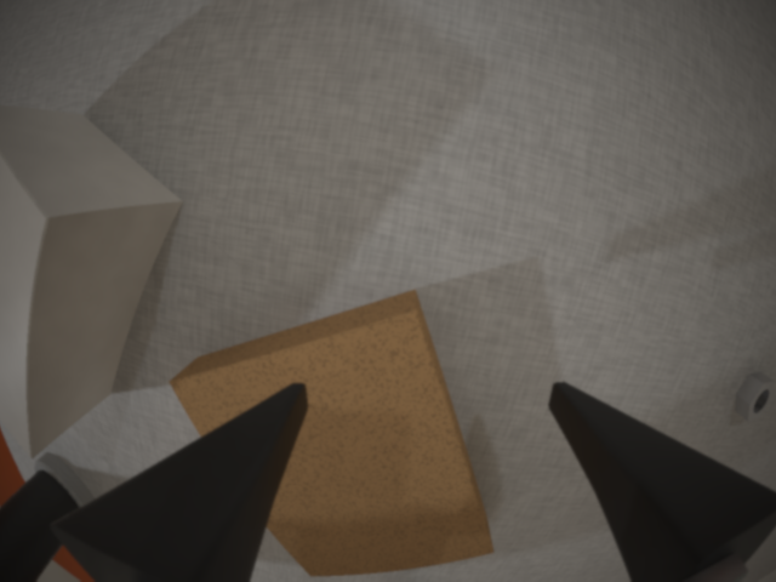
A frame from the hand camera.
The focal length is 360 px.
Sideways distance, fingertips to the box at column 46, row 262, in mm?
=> Left by 129 millimeters.
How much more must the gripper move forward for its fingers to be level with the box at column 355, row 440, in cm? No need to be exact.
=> About 3 centimeters.
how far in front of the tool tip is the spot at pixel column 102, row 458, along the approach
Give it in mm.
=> About 69 millimeters.
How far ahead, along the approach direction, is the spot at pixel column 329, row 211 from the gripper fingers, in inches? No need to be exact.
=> About 3 inches.
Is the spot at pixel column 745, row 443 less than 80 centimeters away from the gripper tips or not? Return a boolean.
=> True
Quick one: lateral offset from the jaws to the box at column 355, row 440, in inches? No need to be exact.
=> Left by 1 inch.
